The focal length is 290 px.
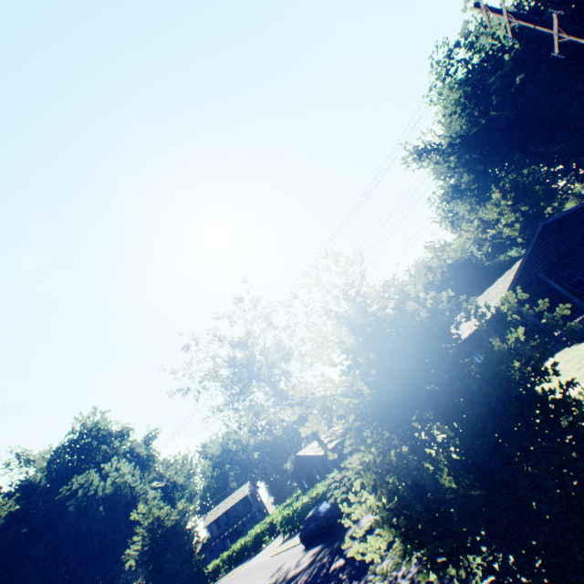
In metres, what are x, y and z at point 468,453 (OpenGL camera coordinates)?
(1.71, -1.57, -2.83)

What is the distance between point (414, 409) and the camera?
11.0 ft

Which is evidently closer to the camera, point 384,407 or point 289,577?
point 384,407

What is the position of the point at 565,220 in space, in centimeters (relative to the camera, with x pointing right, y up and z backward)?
(1712, 449, -1830)

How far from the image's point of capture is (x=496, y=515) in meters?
2.85

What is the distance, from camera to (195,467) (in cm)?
4241

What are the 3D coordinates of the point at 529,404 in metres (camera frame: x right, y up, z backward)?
(2.30, -1.09, -2.82)

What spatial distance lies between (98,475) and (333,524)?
28.2 metres

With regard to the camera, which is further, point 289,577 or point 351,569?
point 289,577

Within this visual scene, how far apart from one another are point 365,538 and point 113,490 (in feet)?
101

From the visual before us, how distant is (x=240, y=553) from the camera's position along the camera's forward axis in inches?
1714

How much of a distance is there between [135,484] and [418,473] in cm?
4250

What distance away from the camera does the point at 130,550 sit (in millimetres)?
15102

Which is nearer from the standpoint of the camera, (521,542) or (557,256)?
(521,542)

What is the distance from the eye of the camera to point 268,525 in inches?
1671

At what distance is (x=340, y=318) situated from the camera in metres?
3.62

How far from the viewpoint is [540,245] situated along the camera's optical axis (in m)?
19.4

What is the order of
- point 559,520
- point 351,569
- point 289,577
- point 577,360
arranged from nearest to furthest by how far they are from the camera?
point 559,520, point 351,569, point 577,360, point 289,577

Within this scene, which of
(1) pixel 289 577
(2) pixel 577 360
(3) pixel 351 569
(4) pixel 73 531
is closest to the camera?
(3) pixel 351 569

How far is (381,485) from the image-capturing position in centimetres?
276

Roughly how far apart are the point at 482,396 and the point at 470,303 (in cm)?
102

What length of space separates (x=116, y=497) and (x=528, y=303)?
4554 cm

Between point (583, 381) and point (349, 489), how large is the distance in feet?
64.1
